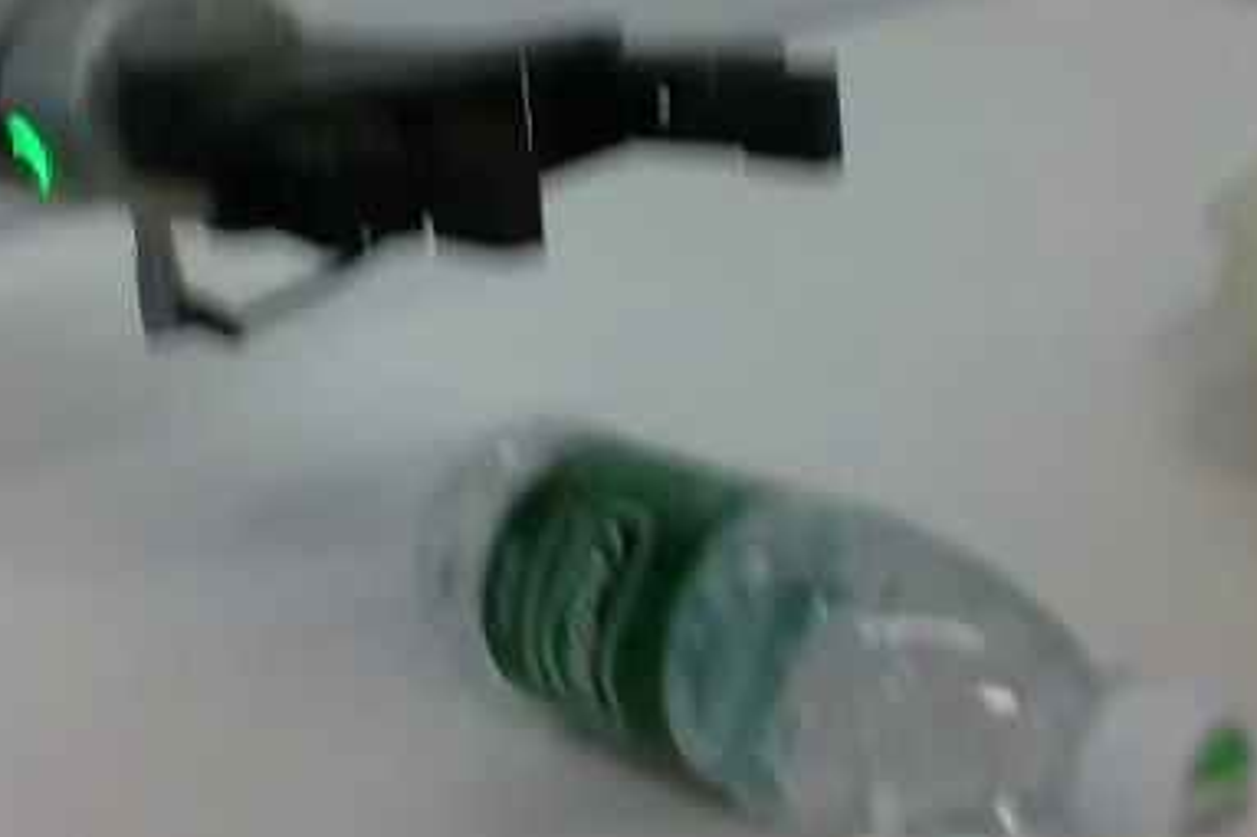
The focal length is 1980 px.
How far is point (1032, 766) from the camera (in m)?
0.333
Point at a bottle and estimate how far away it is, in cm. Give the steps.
Position in the image: (802, 651)
Endpoints: (761, 819), (905, 524)
Span in the image = sqrt((905 - 761)^2 + (819 - 524)^2) = 328 px
True span: about 6.0 cm
Distance from the camera = focal length * true span / span in the image = 1980 * 6.0 / 328 = 36.2 cm
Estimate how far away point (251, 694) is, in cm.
46.7
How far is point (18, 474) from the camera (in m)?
0.615
